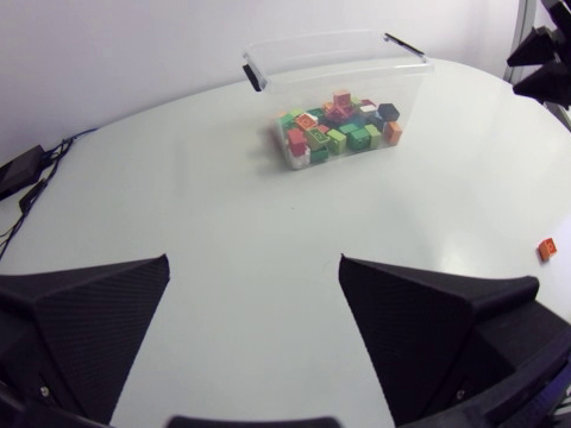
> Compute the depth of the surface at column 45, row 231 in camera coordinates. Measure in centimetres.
40.4 cm
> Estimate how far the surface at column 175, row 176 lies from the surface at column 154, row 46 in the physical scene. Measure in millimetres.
370 mm
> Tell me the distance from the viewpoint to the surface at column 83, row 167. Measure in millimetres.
514 mm
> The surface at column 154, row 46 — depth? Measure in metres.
0.518 m
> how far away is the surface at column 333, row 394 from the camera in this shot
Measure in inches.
9.9 in
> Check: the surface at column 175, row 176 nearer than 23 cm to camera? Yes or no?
No
